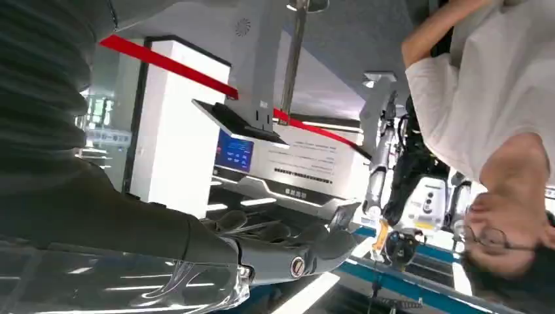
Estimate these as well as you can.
Is it the case that the spot at (348, 214) is closer to the camera than the spot at (466, 185)? no
Who's closer to the camera, the spot at (377, 270) or the spot at (383, 247)? spot at (383, 247)
The spot at (401, 139) is how far from the spot at (377, 270) (m)? Just the number. 3.04
Does the spot at (401, 150) fall at a range of less than 4 meters from the camera? yes
What's the depth to the spot at (401, 139) (m)? Just the number. 1.89
What is the direct line distance between the spot at (466, 185) and the spot at (383, 247) (m)? Just the number. 0.68
Estimate, in the real 3D scene, the distance from the spot at (348, 214) to the spot at (401, 150). Use m. Just the number. 4.20
